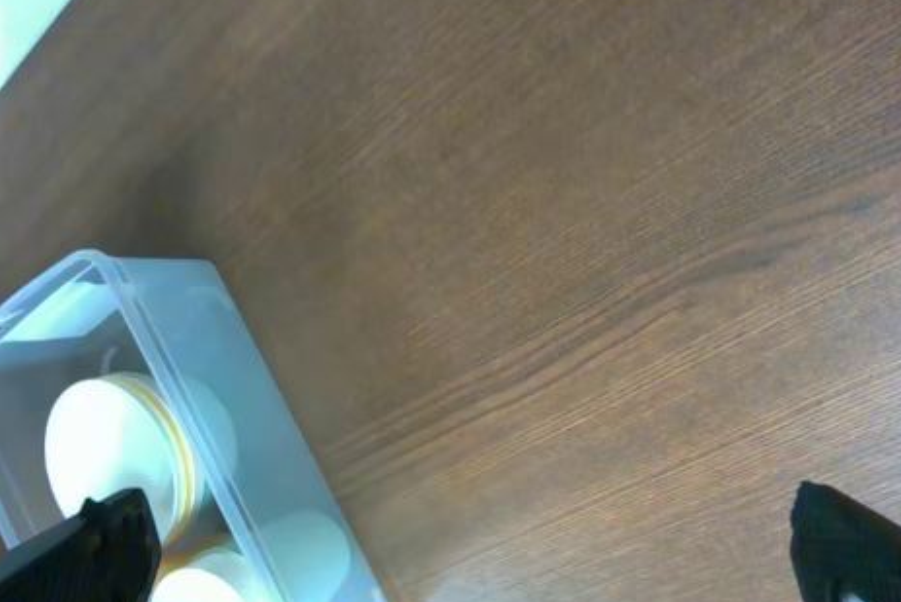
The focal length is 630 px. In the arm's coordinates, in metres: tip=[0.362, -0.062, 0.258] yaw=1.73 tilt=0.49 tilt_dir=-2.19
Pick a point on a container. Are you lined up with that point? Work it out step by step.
Container: at (96, 314)
Where the gripper would land: (637, 314)
Gap right in the image ≈ -0.371 m
Gap up in the image ≈ -0.014 m
Image right, in the arm's axes = (cos(yaw), sin(yaw)) = (cos(1.73), sin(1.73)) = (-0.159, 0.987)
Image up, in the arm's axes = (-sin(yaw), cos(yaw)) = (-0.987, -0.159)
Move = gap right × image right + gap up × image up = -0.371 × (-0.159, 0.987) + (-0.014) × (-0.987, -0.159) = (0.073, -0.364) m
New position = tip + move = (0.362, -0.062) + (0.073, -0.364) = (0.435, -0.426) m
Distance to move = √(0.073² + (-0.364)²) = 0.371 m
Lined up (within 0.02 m)? 0.371 ≥ 0.02, so no
